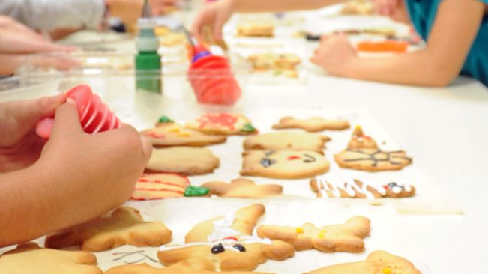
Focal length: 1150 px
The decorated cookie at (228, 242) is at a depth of 0.96 meters.
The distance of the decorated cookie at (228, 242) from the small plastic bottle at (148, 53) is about 0.48 meters.
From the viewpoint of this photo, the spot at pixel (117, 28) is 1.98 meters away.
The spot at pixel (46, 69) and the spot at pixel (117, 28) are 0.54 meters apart.
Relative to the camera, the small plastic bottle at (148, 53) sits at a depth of 1.41 meters.
